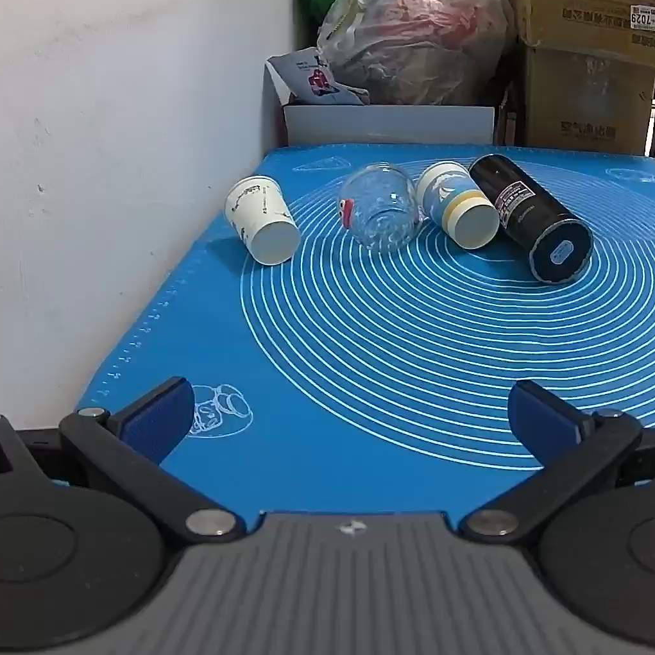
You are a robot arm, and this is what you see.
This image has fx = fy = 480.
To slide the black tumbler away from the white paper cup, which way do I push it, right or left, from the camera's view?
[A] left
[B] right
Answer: B
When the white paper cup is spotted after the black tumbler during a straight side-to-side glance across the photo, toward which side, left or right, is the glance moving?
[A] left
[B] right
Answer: A
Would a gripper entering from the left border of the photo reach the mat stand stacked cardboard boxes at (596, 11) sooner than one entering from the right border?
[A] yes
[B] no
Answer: B
